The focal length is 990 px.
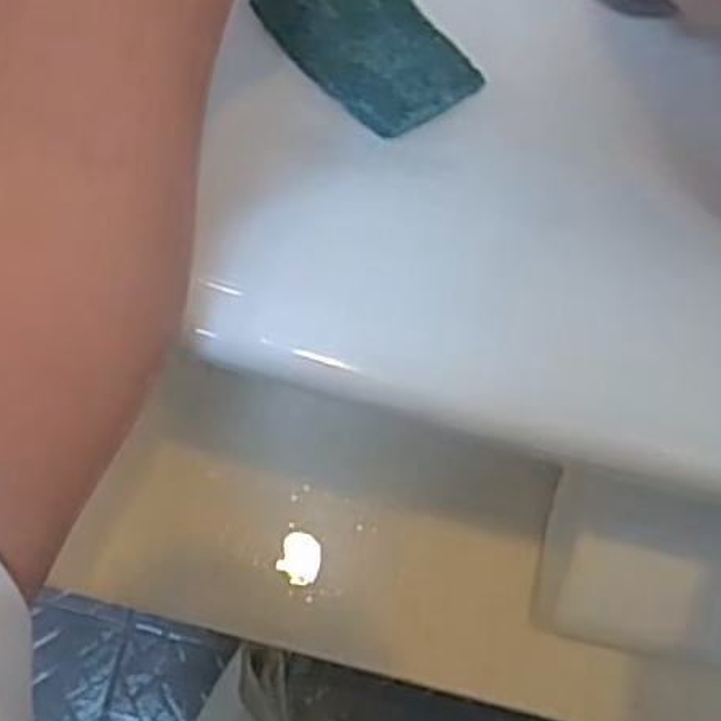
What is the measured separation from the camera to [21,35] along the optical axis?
0.21 m

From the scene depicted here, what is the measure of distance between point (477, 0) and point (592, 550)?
0.763 ft

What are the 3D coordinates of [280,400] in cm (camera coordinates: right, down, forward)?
(-3.4, 1.7, 41.7)

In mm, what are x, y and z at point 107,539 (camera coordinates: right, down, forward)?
(-103, 73, 394)

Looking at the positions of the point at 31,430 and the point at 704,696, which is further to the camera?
the point at 704,696

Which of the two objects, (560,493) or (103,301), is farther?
(560,493)

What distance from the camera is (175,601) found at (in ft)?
1.32

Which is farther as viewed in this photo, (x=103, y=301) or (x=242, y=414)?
(x=242, y=414)

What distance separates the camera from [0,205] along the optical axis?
197mm

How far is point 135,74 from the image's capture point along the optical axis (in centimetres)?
21.3

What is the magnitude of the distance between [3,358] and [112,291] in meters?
0.03

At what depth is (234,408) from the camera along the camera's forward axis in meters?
0.41

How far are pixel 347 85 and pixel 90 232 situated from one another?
0.20 m

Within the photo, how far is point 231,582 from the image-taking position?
0.41 m

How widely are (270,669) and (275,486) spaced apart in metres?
0.17

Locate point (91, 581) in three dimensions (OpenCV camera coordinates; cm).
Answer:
(-10.9, 8.9, 39.0)

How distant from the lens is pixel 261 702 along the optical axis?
1.738ft

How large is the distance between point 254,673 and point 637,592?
242mm

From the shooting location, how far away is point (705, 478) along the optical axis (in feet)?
1.24

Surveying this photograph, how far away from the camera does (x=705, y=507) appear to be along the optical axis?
1.242 feet

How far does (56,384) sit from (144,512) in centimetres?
20.6
